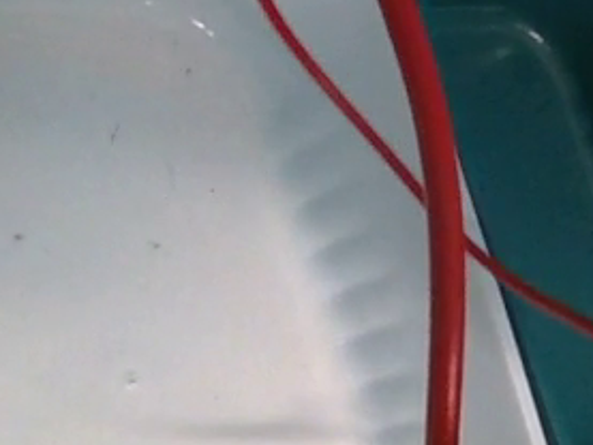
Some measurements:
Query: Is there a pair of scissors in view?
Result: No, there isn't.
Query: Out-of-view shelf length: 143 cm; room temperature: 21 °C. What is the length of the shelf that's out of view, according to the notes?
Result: 143 cm
Query: What's the distance from my viewpoint to the surface at x=18, y=307 (cm)?
Result: From where the picture was taken, the surface at x=18, y=307 is about 22 centimetres away.
Query: how far apart the white tray seen at x=31, y=247 and the surface at x=242, y=163
Use cm.
Result: The surface at x=242, y=163 lies at a distance from the white tray seen at x=31, y=247 of about 7 centimetres.
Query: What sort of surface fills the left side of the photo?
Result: A smooth white surface with small dark specks
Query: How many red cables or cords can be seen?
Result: There are two red cords.
